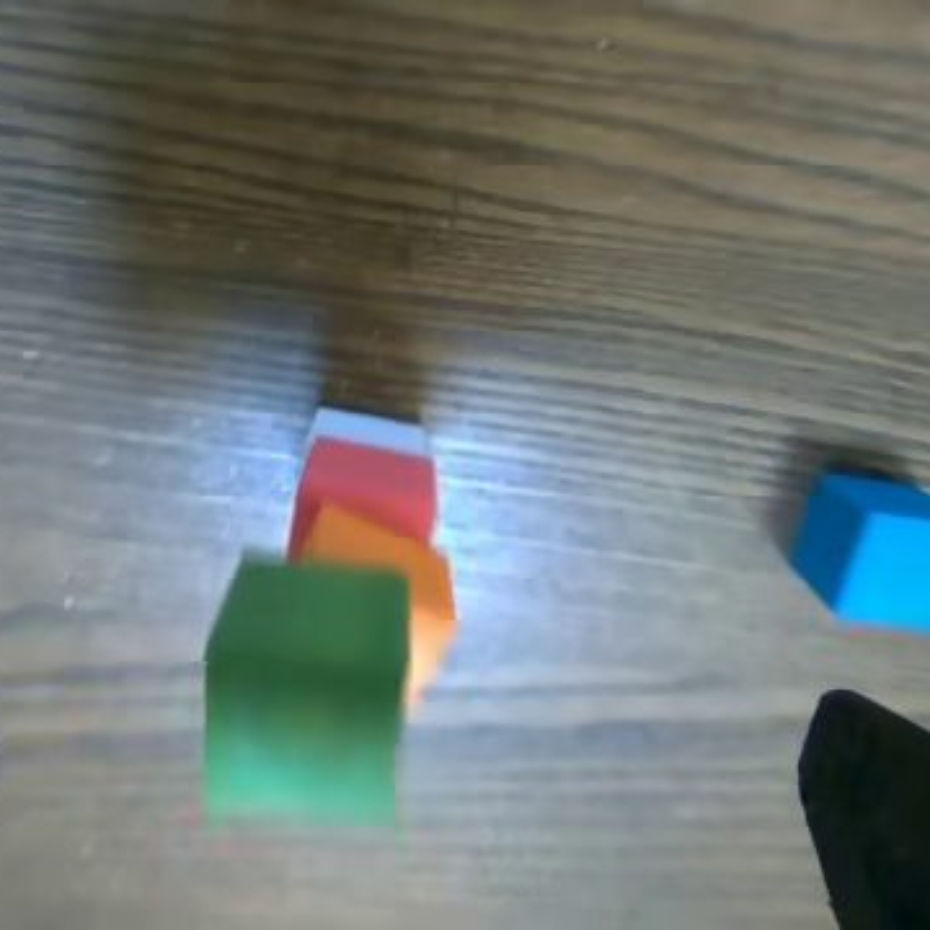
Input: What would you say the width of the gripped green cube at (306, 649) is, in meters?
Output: 0.024 meters or so.
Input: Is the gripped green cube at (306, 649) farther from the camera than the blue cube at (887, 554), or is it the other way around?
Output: My answer is the blue cube.
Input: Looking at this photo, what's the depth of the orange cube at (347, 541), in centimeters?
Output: About 14.1 centimeters.
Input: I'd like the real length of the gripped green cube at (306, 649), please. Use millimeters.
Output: 34 millimeters, roughly.
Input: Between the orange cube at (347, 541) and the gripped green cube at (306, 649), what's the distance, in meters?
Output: Close to 0.037 meters.
